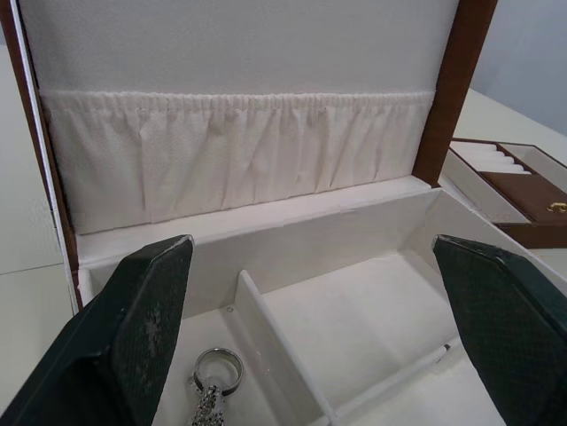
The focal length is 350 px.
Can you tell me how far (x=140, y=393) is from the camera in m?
0.064

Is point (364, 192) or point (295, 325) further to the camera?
point (364, 192)

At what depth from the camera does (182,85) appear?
0.483 ft

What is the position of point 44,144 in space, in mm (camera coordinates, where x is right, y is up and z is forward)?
(-77, 22, 111)

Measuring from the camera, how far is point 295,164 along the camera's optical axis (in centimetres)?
19.1

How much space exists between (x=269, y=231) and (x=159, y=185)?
5.5 cm

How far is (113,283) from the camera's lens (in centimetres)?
6.9

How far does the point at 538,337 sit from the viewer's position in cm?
6.2

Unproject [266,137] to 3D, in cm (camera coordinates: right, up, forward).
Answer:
(-0.9, 3.8, 17.5)

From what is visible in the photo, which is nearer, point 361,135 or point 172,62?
point 172,62

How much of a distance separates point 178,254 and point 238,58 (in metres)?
0.103

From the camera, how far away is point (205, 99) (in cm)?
15.2

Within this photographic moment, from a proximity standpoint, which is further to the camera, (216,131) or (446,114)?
(446,114)

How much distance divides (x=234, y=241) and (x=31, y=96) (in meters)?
0.093

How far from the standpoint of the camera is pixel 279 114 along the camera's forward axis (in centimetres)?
17.3

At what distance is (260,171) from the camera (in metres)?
0.181

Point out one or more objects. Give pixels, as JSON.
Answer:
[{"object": "chain", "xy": [211, 390]}]

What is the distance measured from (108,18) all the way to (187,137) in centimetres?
5.1
